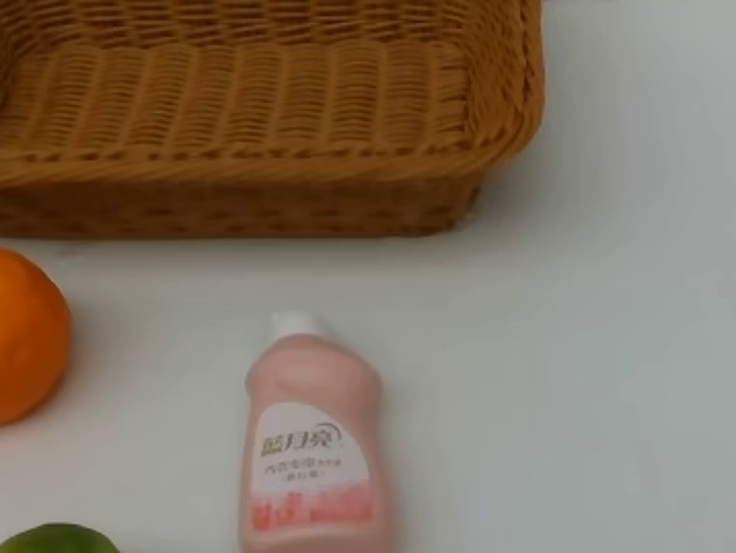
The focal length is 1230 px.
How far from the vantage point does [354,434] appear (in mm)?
445

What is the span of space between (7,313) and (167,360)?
0.231ft

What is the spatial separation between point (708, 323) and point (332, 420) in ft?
0.537

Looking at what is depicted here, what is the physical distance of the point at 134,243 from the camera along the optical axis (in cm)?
56.9

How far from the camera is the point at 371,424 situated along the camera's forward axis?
45.7 cm

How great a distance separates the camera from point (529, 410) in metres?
0.478

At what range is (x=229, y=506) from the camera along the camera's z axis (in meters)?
0.457

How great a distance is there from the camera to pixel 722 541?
42.7 centimetres

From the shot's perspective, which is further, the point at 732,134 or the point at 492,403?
the point at 732,134

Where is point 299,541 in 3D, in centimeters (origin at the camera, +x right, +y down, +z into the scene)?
(-2.3, 8.9, 41.0)

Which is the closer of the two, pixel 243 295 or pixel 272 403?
pixel 272 403

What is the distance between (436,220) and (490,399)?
0.094 m

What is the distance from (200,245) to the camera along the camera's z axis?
22.19 inches

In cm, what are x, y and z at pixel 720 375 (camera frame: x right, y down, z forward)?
(13.7, 3.8, 48.1)

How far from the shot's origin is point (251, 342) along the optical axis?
1.698 feet

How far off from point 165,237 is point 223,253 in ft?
0.090

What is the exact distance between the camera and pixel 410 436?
1.553 feet

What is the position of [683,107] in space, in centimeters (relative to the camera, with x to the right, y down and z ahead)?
(15.2, -8.1, 60.5)

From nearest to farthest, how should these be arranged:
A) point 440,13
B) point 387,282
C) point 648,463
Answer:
point 648,463 < point 387,282 < point 440,13

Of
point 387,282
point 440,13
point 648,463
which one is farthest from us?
point 440,13

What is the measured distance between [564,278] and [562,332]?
3.1 centimetres

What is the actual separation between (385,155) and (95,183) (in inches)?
4.67

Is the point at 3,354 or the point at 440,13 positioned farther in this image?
the point at 440,13
